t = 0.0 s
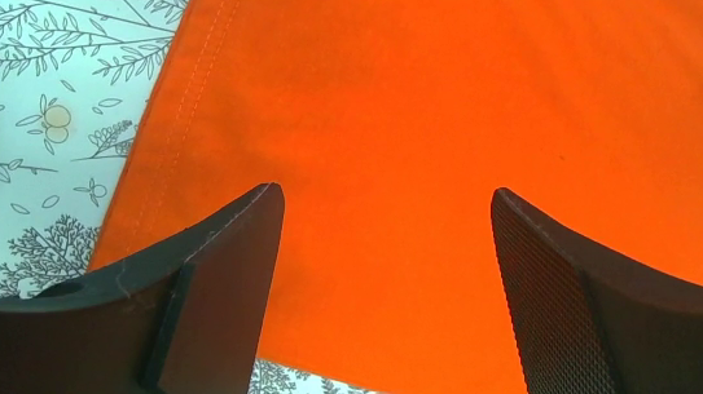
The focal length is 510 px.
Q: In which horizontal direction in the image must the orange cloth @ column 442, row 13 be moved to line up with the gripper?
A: left
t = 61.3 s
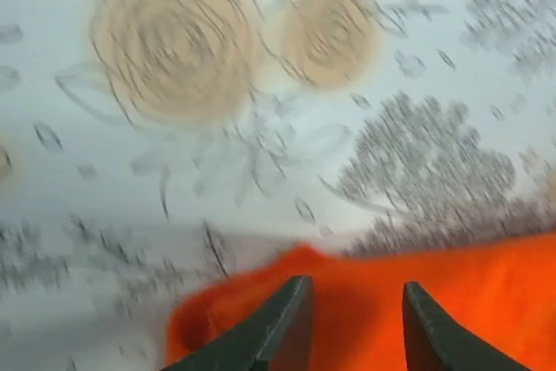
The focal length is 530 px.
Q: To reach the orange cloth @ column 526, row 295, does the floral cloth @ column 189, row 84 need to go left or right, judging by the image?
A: right
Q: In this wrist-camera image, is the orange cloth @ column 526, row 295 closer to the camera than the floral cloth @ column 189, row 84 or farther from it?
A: farther
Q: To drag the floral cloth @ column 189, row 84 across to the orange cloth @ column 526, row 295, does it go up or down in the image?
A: down
